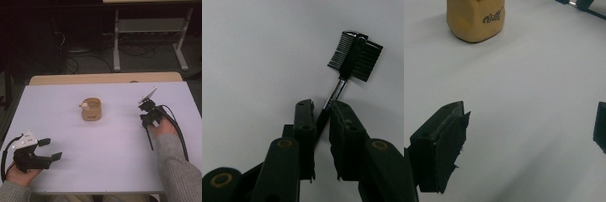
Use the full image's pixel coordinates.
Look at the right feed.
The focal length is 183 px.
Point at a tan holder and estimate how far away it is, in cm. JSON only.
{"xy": [476, 19], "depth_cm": 23.2}
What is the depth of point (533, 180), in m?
0.154
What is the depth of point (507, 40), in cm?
27.6
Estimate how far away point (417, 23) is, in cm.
27.6
